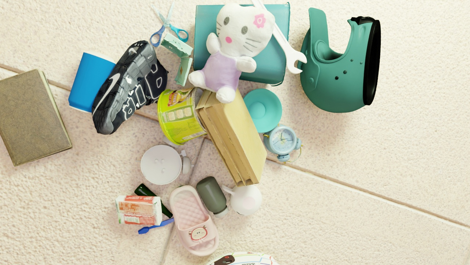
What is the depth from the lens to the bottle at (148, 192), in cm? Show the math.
Edges: (136, 187), (172, 215)
True size across the line of sight ≈ 12.3 cm
Size in pixels = √((172 − 136)² + (215 − 187)²) = 46 px
Focal length ≈ 340 px
Distance from the camera = focal length × true size ÷ size in pixels = 340 × 12.3 ÷ 46 = 90.9 cm
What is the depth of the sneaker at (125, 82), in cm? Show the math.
Edges: (155, 53), (97, 132)
True size across the line of sight ≈ 24.6 cm
Size in pixels = √((155 − 97)² + (132 − 53)²) = 98 px
Distance from the camera = focal length × true size ÷ size in pixels = 340 × 24.6 ÷ 98 = 85.3 cm
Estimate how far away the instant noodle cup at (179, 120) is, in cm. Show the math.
Edges: (182, 89), (182, 144)
True size across the line of sight ≈ 13.9 cm
Size in pixels = 144 − 89 = 55 px
Distance from the camera = focal length × true size ÷ size in pixels = 340 × 13.9 ÷ 55 = 85.9 cm
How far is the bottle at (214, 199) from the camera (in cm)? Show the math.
Edges: (202, 179), (223, 215)
True size across the line of sight ≈ 11.7 cm
Size in pixels = √((223 − 202)² + (215 − 179)²) = 42 px
Distance from the camera = focal length × true size ÷ size in pixels = 340 × 11.7 ÷ 42 = 94.7 cm
